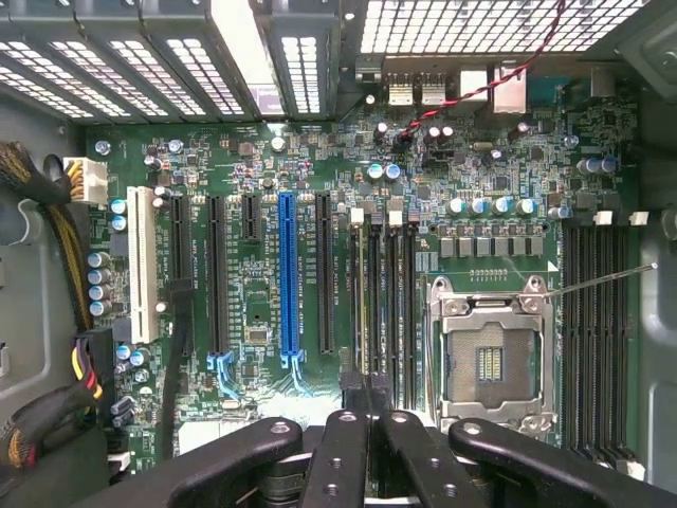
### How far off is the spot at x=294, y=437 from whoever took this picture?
Approximately 9.7 cm

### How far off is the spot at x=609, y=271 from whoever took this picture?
Approximately 24.4 cm

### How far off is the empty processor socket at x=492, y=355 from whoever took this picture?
Approximately 24.5 cm

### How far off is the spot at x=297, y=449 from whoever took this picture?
Approximately 9.7 cm

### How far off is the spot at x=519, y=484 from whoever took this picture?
Approximately 9.1 cm

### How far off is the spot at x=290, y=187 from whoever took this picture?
Approximately 24.2 cm

